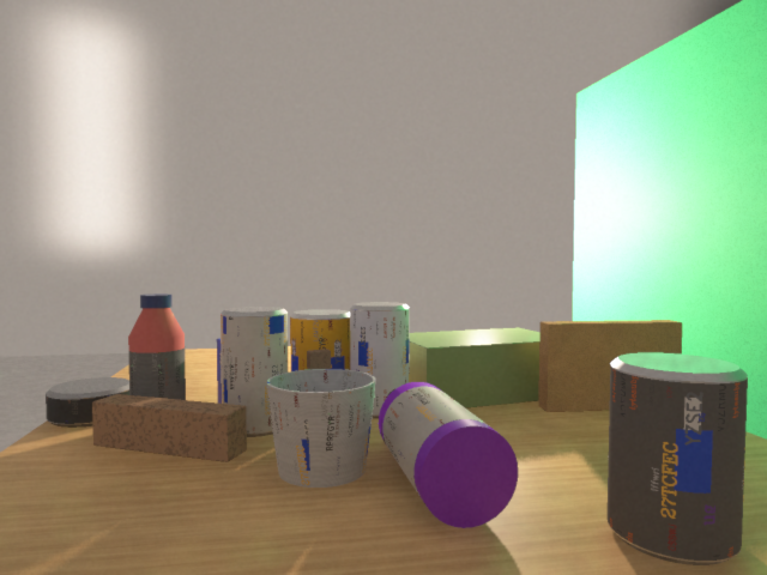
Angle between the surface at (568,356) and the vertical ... 0 deg
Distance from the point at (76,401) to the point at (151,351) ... 4 in
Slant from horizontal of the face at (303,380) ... 85 deg
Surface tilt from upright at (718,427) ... 0 deg
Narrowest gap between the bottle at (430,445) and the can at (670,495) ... 2 in
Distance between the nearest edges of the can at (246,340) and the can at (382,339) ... 3 in
